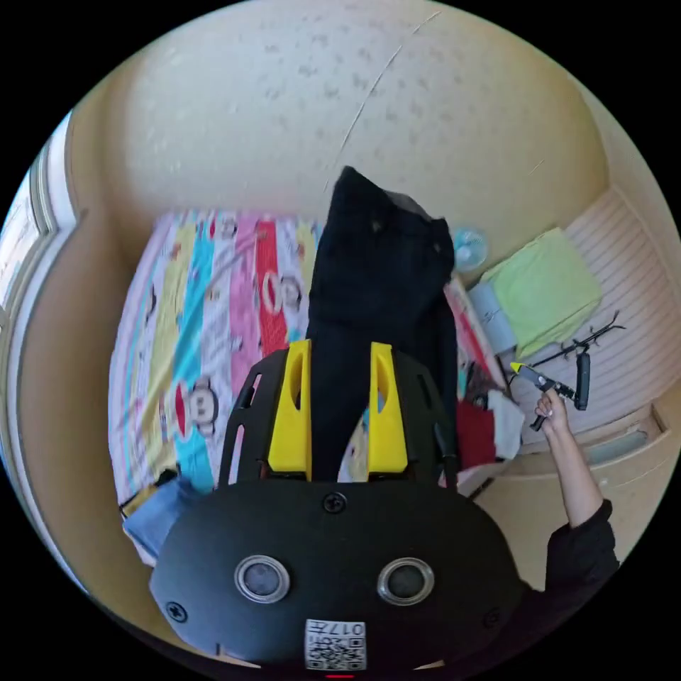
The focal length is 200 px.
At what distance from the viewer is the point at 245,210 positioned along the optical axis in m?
0.78

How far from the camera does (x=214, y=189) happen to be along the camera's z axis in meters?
0.62

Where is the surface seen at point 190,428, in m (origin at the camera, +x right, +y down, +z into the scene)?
(-0.400, 0.210, 0.404)

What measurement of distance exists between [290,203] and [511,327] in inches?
77.09

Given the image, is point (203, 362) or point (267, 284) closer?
point (203, 362)

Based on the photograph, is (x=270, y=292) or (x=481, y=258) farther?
(x=481, y=258)

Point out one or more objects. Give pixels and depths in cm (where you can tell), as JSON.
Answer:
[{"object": "bed", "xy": [176, 298], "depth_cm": 51.7}, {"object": "black pants", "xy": [375, 284]}]

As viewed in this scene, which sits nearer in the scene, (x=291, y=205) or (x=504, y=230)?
(x=291, y=205)

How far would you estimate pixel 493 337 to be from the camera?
1598mm

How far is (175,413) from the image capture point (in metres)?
0.40

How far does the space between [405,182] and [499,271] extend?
4.473 ft

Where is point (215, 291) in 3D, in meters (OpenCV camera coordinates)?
(-0.439, -0.193, 0.585)

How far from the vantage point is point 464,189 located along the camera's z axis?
0.81 metres

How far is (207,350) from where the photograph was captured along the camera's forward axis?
0.50 metres

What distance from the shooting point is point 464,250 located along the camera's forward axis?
3.168 ft

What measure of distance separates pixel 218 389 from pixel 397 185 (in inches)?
46.64

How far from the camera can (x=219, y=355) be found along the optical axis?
1.690 feet

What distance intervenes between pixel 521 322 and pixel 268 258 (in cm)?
198.0
